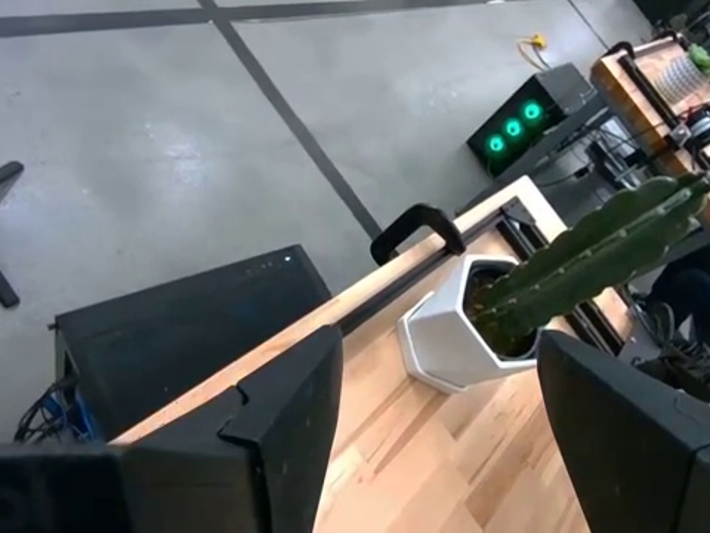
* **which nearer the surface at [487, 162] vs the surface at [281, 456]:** The surface at [281, 456]
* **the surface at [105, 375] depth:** 74 cm
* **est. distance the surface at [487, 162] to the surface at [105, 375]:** 197 cm
